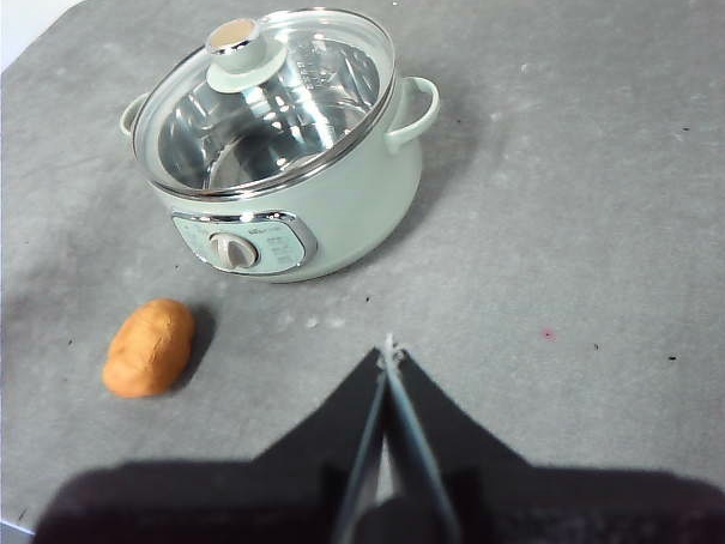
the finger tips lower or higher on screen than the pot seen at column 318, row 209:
Lower.
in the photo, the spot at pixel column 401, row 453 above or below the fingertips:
Below.
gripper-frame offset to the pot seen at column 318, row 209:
Left by 5.8 cm, down by 4.7 cm and forward by 29.1 cm.
